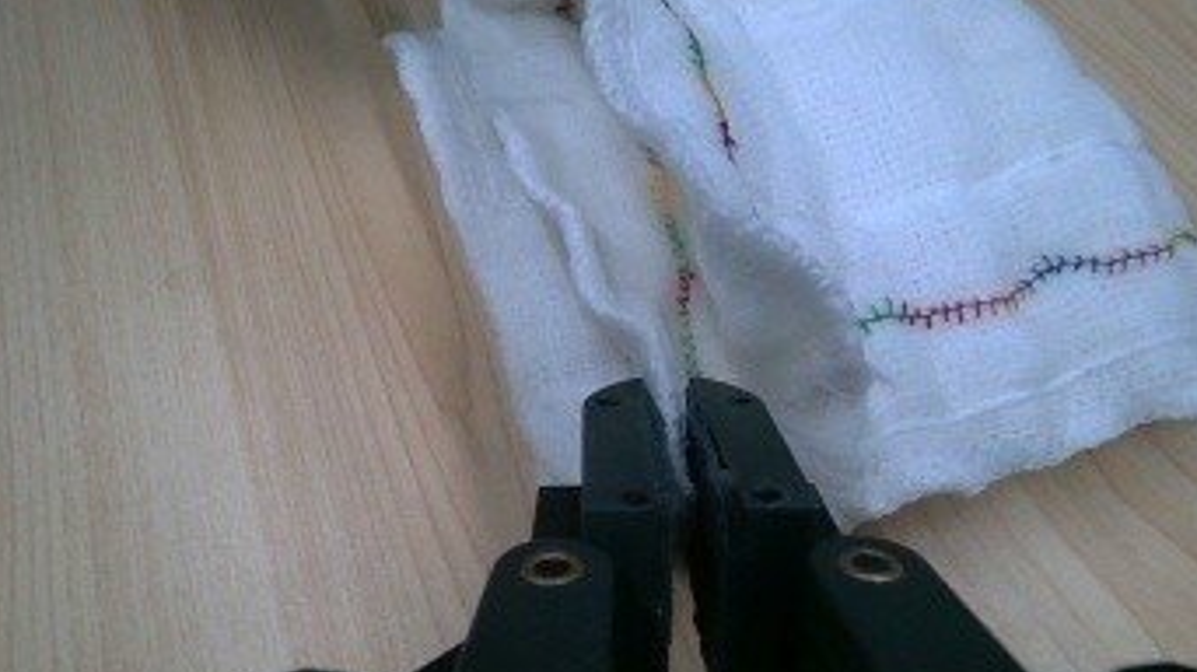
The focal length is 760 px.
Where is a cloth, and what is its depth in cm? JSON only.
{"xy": [810, 190], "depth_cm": 12.6}
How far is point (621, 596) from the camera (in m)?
0.074
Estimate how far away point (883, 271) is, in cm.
13.2
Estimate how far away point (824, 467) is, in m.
0.109
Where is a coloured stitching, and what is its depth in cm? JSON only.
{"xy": [964, 309], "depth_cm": 12.9}
